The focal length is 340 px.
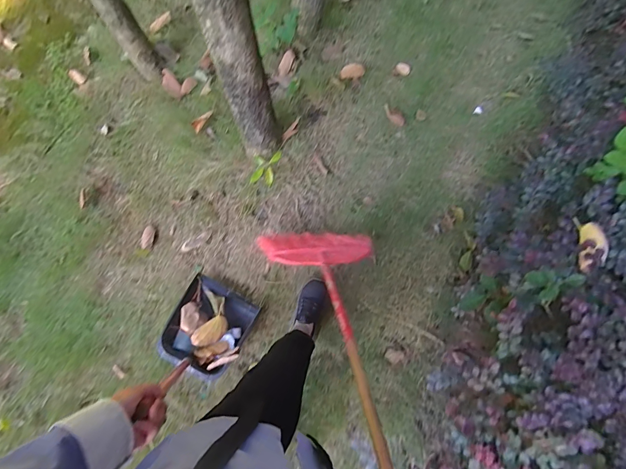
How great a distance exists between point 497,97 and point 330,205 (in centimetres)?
92.2

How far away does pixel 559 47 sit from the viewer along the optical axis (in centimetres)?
167.0

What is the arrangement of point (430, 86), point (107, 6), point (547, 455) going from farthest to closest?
point (430, 86), point (107, 6), point (547, 455)

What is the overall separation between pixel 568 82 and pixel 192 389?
5.830 ft

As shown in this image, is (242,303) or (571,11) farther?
(571,11)

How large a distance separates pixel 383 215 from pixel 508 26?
1202 millimetres

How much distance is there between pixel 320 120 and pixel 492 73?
2.825 feet

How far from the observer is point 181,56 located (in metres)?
1.34

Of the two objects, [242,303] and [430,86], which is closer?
[242,303]

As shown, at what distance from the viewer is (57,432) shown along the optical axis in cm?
37.1

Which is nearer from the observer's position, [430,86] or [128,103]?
[128,103]

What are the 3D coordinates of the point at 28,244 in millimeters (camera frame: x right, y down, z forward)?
(-1022, 35, 1154)

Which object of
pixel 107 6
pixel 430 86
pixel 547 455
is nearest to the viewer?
pixel 547 455

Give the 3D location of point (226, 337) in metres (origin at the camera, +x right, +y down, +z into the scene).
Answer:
(-0.276, 0.321, 1.069)

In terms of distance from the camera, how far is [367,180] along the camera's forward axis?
1.31 m

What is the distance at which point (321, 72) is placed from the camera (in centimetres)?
136.9

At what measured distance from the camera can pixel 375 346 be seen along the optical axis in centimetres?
123.3

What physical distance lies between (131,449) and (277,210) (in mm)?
897

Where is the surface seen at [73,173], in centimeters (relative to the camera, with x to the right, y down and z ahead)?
(-92.0, -23.6, 123.6)

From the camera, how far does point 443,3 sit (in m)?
1.63

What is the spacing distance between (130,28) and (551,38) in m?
1.88

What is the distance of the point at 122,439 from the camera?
409 millimetres

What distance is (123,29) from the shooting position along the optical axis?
1.12m
